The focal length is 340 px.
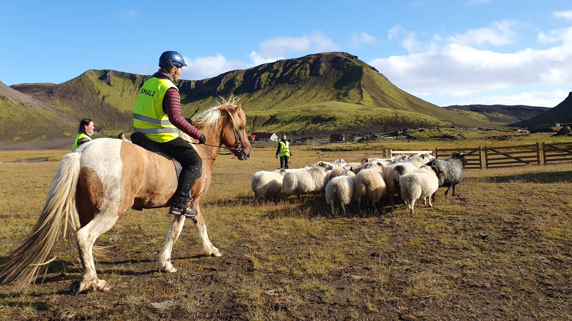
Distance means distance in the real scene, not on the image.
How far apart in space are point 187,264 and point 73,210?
2.28 metres

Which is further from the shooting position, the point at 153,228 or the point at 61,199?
the point at 153,228

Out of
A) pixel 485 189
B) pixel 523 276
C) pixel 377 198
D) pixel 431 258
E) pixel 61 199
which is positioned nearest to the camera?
pixel 61 199

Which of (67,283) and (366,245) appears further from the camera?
(366,245)

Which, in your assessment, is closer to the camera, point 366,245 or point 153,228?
point 366,245

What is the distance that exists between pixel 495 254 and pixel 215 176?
18375 millimetres

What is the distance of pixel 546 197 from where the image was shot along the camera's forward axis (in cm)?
1092

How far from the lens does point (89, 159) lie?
14.7 ft

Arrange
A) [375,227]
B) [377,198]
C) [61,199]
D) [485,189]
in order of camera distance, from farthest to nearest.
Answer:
[485,189]
[377,198]
[375,227]
[61,199]

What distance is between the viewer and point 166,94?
5.03 metres

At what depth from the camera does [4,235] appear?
830cm

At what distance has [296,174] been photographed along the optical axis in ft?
41.6

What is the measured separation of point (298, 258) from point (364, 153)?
2979 cm

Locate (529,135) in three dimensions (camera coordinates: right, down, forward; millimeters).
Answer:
(54314, -5490, 74251)

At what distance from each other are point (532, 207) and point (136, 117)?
35.2 ft

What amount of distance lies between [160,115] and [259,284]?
2972 millimetres

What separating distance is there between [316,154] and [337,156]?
1285 centimetres

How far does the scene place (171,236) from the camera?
5.77 m

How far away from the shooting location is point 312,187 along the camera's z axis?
12.5 m

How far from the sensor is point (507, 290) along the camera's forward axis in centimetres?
473

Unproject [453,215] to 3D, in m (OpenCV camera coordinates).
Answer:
(4.75, 1.55, 9.49)

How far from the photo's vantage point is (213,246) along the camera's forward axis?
662cm

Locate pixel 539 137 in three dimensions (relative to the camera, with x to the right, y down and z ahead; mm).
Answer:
(52612, -4803, 69156)
